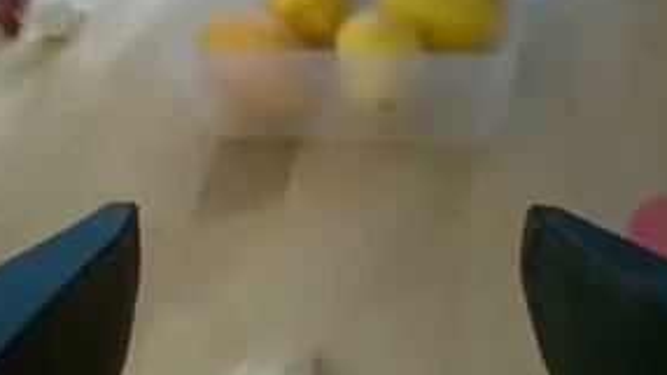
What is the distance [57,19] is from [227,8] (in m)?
0.133

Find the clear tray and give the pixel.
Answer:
(369, 92)

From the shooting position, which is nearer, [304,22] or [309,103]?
[309,103]

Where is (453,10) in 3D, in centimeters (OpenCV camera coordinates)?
(6.7, -10.0, 42.7)

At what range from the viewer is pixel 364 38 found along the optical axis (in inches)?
15.77

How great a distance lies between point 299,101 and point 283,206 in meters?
0.055

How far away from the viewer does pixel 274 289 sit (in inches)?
14.01

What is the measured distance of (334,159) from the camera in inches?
16.00

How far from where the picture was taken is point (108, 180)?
41.5cm

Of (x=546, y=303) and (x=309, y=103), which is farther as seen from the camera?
(x=309, y=103)

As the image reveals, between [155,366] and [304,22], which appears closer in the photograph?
[155,366]

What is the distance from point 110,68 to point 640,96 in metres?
0.318

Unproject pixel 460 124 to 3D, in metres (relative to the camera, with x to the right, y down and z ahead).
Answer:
(0.063, -0.032, 0.386)

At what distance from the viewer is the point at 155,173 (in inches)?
16.35

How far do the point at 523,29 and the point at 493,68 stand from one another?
12.5cm

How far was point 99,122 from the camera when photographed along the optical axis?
17.73 inches

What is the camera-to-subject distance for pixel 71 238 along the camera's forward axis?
9.2 cm

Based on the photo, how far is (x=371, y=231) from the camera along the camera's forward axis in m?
0.372
